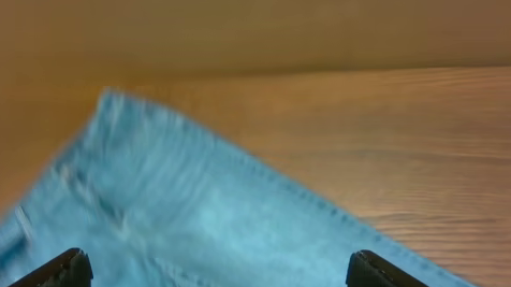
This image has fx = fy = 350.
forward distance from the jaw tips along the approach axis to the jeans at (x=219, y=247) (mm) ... 324
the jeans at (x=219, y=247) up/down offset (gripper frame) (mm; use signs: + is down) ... 281
